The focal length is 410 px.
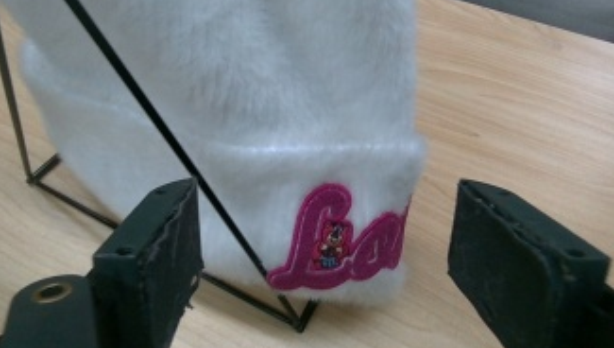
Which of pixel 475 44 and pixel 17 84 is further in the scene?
pixel 475 44

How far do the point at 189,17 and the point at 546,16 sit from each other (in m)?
1.747

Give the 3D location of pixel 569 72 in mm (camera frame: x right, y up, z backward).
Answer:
(220, 85, -353)

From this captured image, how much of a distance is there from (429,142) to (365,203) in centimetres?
14.4

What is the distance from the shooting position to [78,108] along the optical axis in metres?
0.177

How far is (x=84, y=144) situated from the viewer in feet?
0.631

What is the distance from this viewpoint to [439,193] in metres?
0.265

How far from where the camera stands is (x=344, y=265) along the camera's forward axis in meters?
0.169

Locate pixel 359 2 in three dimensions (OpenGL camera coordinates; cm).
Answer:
(1.7, 5.6, -13.6)

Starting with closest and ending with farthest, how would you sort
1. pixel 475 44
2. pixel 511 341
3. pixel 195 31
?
pixel 511 341 < pixel 195 31 < pixel 475 44

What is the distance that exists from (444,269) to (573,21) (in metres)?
1.665

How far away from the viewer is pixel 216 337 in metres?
0.200

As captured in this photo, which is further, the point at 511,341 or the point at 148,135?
the point at 148,135

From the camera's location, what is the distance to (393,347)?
0.204 metres

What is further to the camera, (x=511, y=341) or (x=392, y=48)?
(x=392, y=48)

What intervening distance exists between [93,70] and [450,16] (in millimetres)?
340

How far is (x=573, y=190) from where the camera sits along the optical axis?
0.274 m

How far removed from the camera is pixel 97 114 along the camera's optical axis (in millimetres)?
176

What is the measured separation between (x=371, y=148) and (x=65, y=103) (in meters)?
0.135

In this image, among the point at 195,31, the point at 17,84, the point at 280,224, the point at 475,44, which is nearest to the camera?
the point at 195,31

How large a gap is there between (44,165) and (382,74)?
22.4 cm

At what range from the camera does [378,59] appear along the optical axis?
0.480 ft

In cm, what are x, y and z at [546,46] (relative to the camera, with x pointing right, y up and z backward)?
(21.4, 11.4, -37.5)
